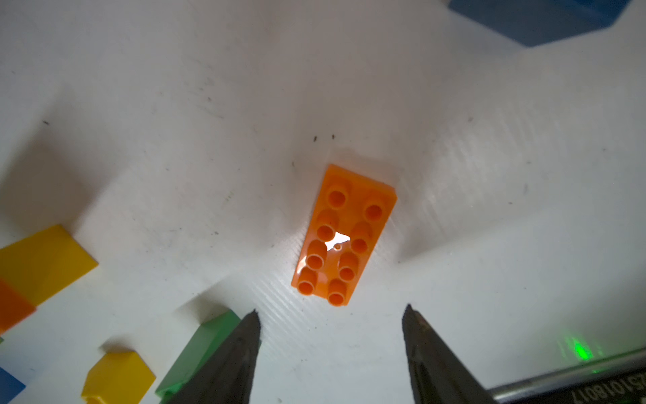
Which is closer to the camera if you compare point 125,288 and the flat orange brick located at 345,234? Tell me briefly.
the flat orange brick located at 345,234
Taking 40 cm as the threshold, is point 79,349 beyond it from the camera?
No.
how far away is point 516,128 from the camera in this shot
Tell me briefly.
About 9.2 cm.
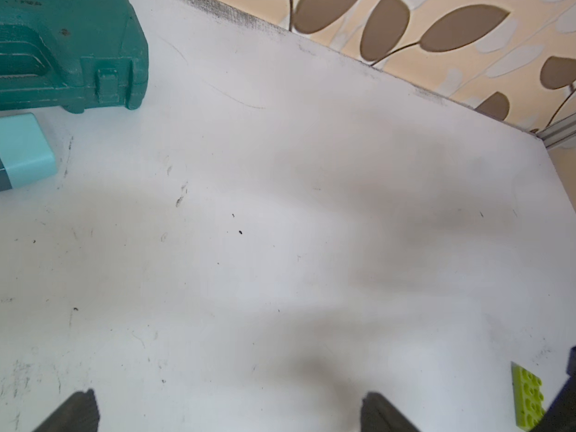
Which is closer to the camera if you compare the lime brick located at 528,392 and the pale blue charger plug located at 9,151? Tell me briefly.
the pale blue charger plug
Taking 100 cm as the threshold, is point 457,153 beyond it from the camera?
No.
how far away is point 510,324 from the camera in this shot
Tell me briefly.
About 45.5 cm.
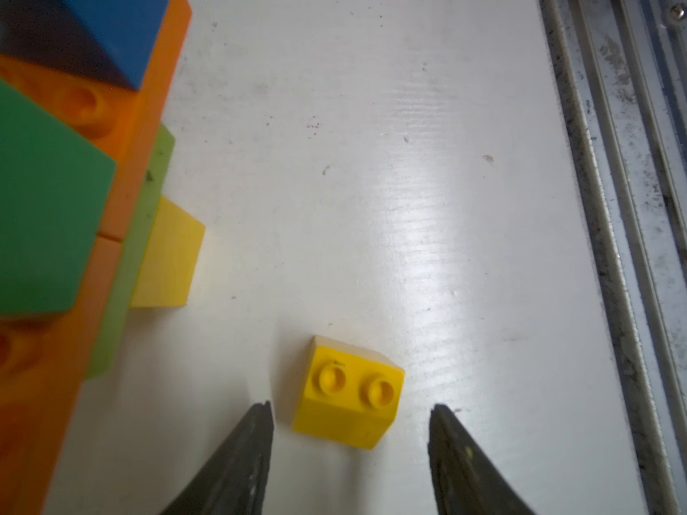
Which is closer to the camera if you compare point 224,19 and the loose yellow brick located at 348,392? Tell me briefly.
the loose yellow brick located at 348,392
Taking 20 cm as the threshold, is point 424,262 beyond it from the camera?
No.
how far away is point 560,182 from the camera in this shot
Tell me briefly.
About 14.7 cm.
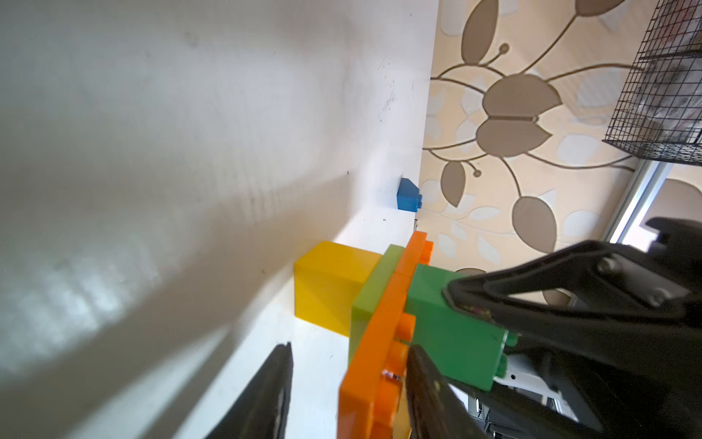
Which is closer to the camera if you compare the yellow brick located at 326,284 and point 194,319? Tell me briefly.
point 194,319
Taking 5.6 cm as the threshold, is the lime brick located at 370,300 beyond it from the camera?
Yes.
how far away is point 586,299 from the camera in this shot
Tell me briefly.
About 10.7 cm.
